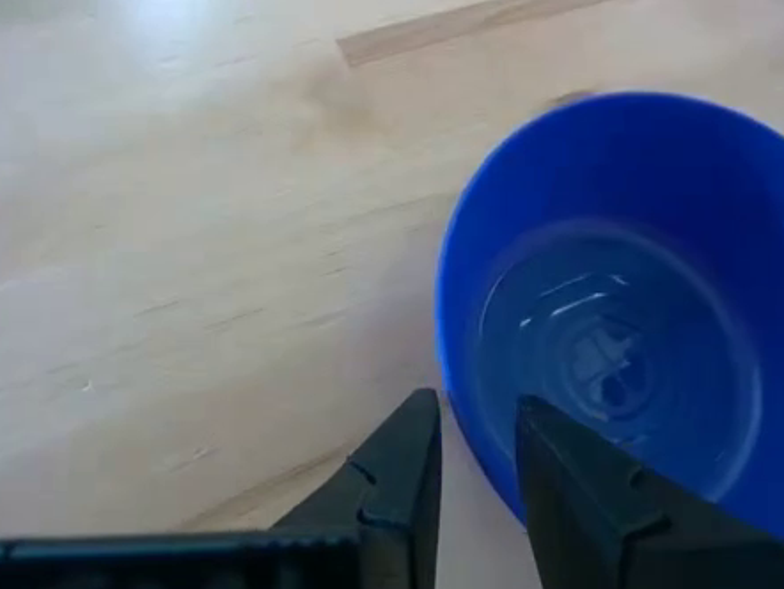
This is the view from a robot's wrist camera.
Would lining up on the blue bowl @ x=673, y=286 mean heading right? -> yes
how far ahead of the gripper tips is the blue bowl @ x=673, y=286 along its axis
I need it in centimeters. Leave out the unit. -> 6.7
